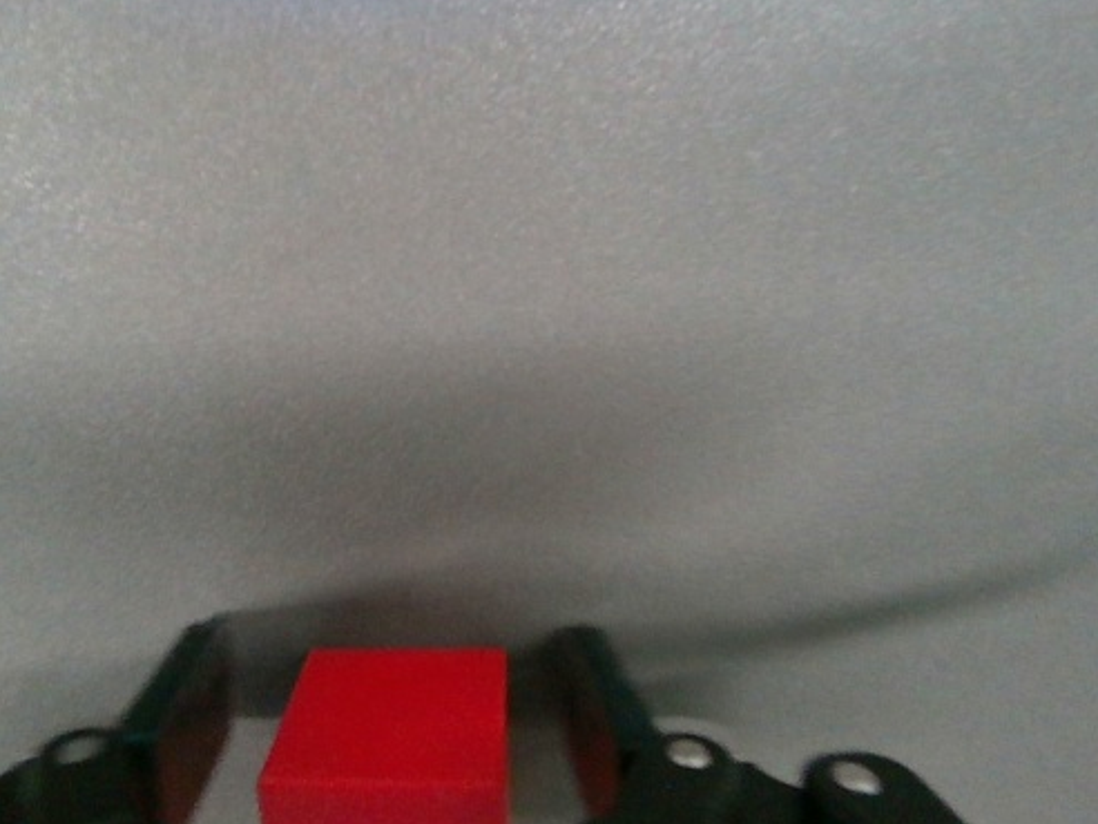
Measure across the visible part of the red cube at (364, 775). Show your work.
True span ≈ 3.4 cm
Edges: (259, 775), (507, 775)
Apparent span = 507 - 259 = 248 px
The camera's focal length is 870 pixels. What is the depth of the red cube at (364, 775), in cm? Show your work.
Distance = focal length * true span / apparent span = 870 * 3.4 / 248 = 11.9 cm
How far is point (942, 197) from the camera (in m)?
0.127
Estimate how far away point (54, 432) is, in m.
0.143
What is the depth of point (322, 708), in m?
0.132
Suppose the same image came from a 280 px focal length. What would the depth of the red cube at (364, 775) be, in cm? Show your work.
Distance = focal length * true span / apparent span = 280 * 3.4 / 248 = 3.8 cm
